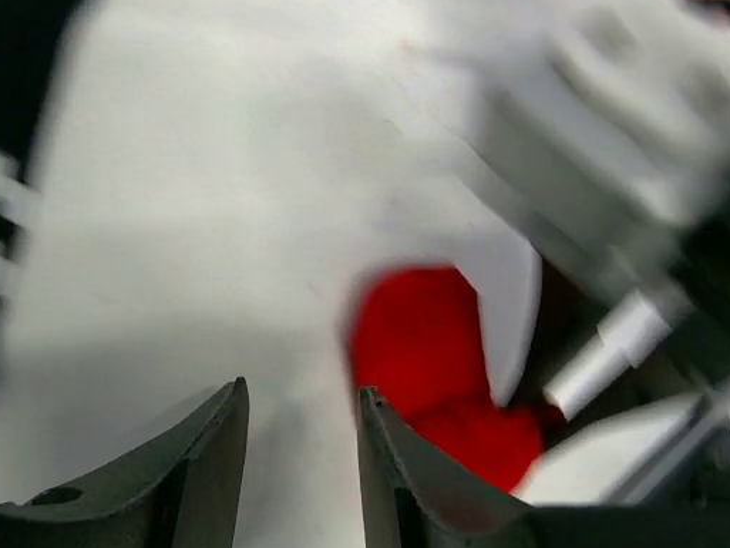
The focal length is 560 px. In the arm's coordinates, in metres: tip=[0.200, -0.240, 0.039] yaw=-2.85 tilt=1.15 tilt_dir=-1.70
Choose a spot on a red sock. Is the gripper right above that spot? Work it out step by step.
Red sock: pixel (416, 335)
Where the gripper would land: (238, 395)
Error right in the picture ~ 0.071 m
Error up in the picture ~ 0.024 m
Picture right, in the arm's axes = (cos(yaw), sin(yaw)) = (cos(-2.85), sin(-2.85)) = (-0.958, -0.287)
Picture up, in the arm's axes = (-sin(yaw), cos(yaw)) = (0.287, -0.958)
Move = error right * picture right + error up * picture up = 0.071 * (-0.958, -0.287) + 0.024 * (0.287, -0.958) = (-0.061, -0.043) m
Target = tip + move = (0.200, -0.240) + (-0.061, -0.043) = (0.139, -0.283) m
Length of the move = sqrt((-0.061)**2 + (-0.043)**2) = 0.075 m
Lined up (within 0.02 m)? 0.075 >= 0.02, so no
